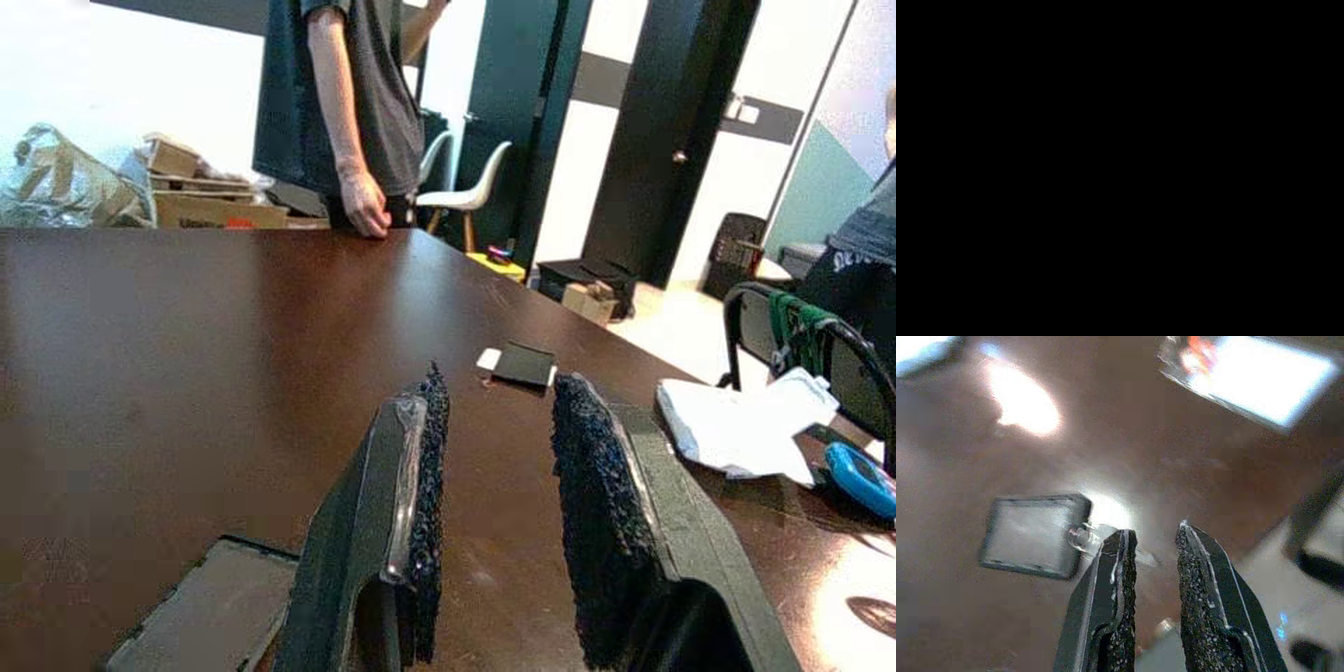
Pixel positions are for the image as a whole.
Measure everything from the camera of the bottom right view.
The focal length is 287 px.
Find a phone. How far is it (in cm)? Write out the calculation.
Pixel: (1032, 535)
Edges: (1028, 574), (1041, 496)
Size in the image = sqrt((1041 - 1028)^2 + (574 - 496)^2) = 79 px
Physical size ≈ 6.9 cm
Depth = focal length * physical size / size in the image = 287 * 6.9 / 79 = 25.1 cm
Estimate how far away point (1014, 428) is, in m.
0.32
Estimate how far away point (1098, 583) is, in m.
0.08
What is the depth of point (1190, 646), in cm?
8.1
